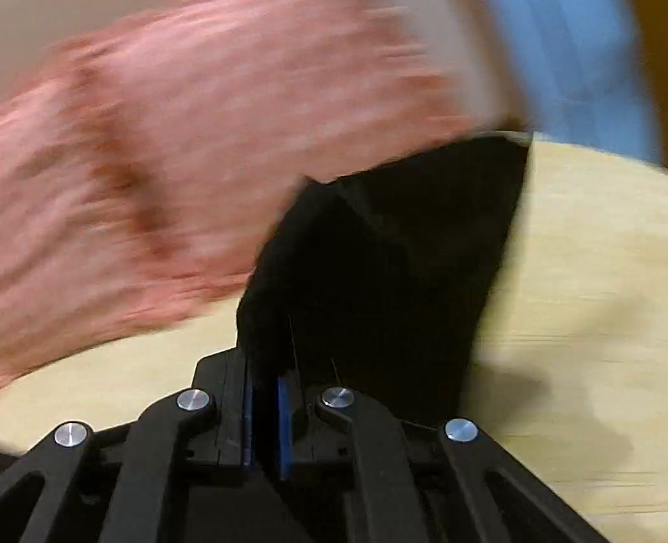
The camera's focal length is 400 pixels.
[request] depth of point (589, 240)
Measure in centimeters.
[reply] about 26.2 centimeters
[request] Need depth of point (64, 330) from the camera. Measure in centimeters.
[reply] about 49.9 centimeters
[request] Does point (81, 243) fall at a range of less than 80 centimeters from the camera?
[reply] yes
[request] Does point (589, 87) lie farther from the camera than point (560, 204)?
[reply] yes
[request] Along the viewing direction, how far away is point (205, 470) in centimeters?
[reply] about 6.6 centimeters
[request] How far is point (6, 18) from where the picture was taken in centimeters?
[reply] about 40.2 centimeters
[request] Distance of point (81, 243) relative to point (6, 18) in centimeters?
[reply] about 46.0 centimeters
